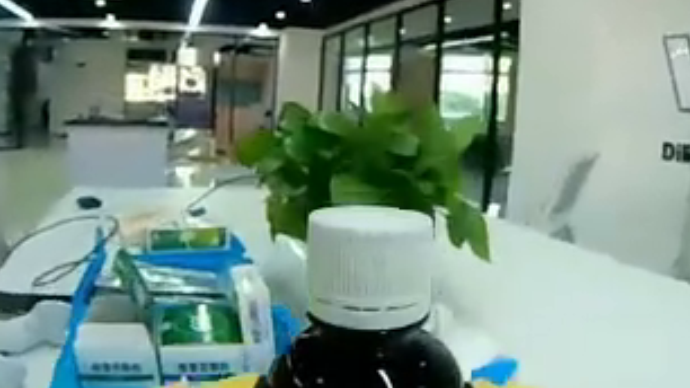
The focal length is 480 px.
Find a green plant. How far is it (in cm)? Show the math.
Pixel: (395, 154)
Edges: (239, 156), (461, 178)
Apparent size = √((461 - 239)² + (178 - 156)²) = 223 px
Actual size ≈ 30.5 cm
Distance = focal length · actual size / apparent size = 480 · 30.5 / 223 = 65.7 cm
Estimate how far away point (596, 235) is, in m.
2.74
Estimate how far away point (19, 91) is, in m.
5.09
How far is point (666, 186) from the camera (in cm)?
234.1
